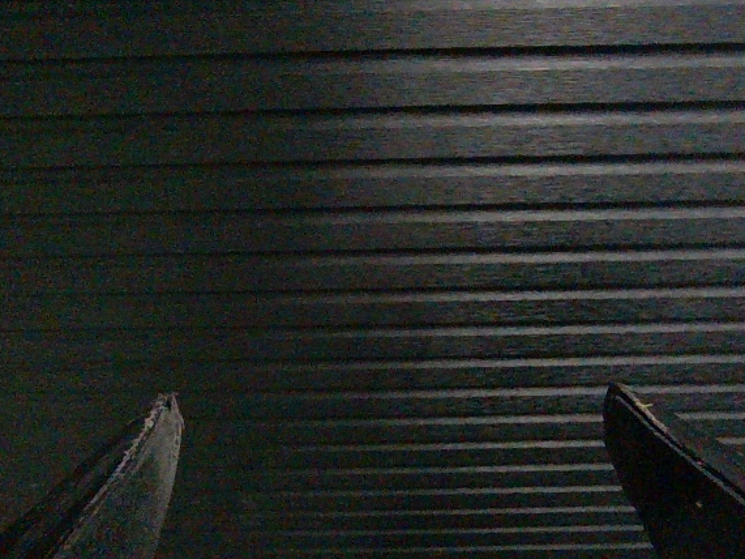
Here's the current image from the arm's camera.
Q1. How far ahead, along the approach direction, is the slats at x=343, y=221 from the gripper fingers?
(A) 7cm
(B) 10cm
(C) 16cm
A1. C

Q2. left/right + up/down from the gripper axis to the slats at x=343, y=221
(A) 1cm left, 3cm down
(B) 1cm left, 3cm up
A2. A

